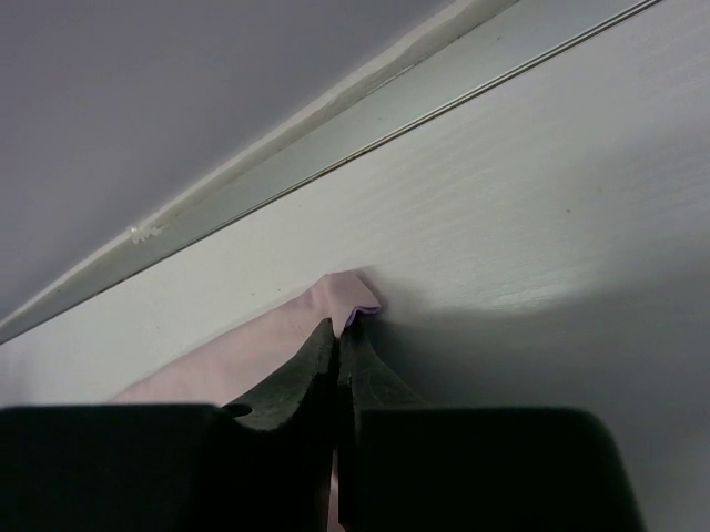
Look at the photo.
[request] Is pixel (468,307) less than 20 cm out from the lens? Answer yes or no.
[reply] Yes.
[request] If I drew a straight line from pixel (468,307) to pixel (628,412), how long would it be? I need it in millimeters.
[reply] They're about 46 mm apart.
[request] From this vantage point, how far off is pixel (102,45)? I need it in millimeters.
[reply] 129 mm or so.
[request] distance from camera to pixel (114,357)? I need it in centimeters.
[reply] It's roughly 30.8 cm from the lens.
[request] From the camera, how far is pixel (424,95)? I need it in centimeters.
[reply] It's 13.8 cm away.
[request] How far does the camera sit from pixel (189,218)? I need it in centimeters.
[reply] That's 24.3 cm.
